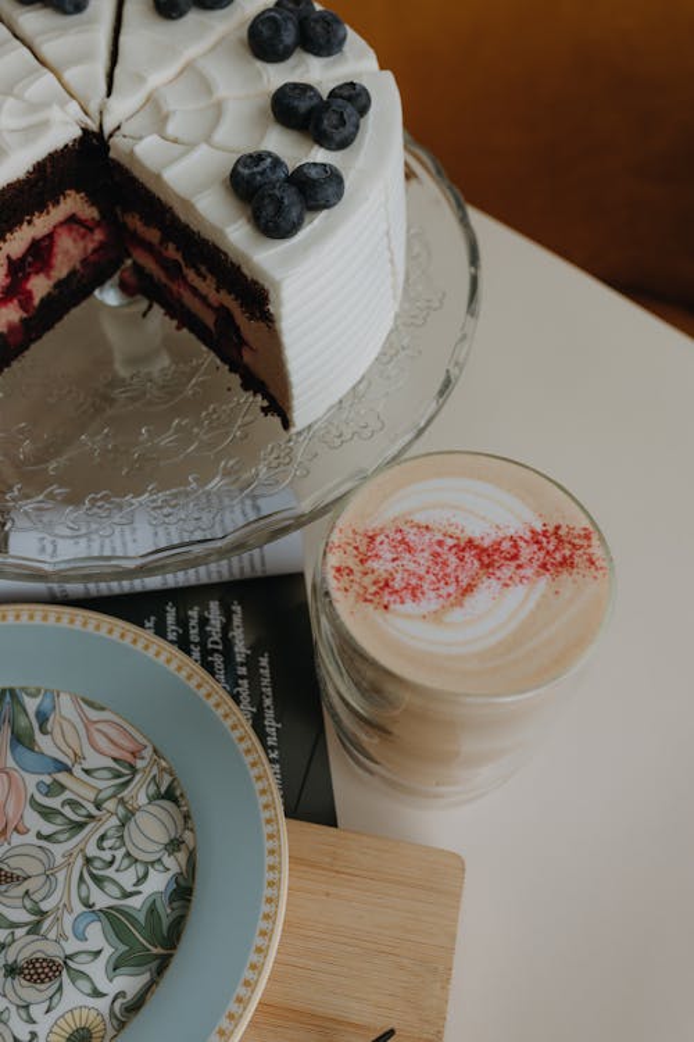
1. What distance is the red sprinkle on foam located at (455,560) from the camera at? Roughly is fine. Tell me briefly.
About 490 millimeters from the camera.
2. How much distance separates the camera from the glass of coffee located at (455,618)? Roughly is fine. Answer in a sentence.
It's 481 millimeters away.
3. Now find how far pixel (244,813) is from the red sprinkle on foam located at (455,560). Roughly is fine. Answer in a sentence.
The distance is about 96 millimeters.
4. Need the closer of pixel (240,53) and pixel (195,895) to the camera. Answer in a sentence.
Pixel (195,895) is in front.
